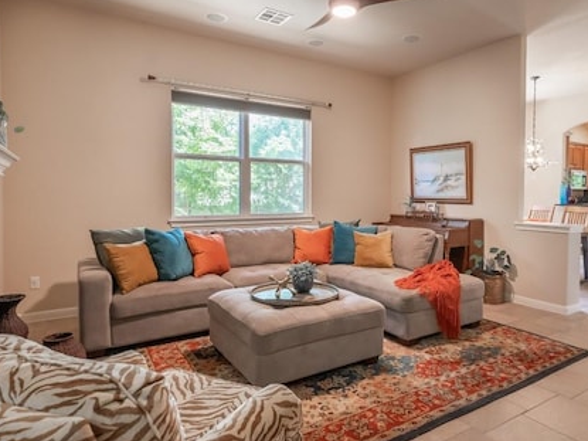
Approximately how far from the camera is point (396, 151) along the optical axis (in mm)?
5838

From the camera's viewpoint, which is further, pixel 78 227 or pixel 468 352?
pixel 78 227

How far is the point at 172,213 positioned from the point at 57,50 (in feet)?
5.82

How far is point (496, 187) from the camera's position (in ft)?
14.3

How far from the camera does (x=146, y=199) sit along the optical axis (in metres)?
4.46

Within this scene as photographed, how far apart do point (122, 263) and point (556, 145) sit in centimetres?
690

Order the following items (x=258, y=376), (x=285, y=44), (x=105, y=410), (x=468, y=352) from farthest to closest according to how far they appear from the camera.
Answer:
(x=285, y=44), (x=468, y=352), (x=258, y=376), (x=105, y=410)

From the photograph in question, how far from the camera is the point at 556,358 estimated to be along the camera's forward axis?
269 centimetres

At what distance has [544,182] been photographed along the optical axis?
690 centimetres

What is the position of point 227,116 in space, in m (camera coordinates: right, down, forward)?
(-0.74, -1.19, 4.88)

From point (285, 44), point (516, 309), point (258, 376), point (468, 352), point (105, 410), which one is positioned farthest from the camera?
point (285, 44)

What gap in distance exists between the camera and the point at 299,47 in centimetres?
479

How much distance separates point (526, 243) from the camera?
409cm

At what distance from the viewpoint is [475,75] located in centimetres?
457

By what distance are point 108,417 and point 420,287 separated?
9.05ft

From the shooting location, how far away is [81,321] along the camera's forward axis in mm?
3095

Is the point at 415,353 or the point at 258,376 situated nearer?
the point at 258,376

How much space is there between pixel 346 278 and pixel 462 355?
1256 millimetres

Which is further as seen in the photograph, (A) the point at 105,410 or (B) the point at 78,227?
(B) the point at 78,227

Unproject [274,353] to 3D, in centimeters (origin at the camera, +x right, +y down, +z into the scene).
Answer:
(-10, 77, 239)

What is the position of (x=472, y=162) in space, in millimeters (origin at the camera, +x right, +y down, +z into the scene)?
(2103, -683, 4614)

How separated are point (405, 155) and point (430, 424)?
4238mm

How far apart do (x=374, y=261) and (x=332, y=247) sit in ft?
1.68
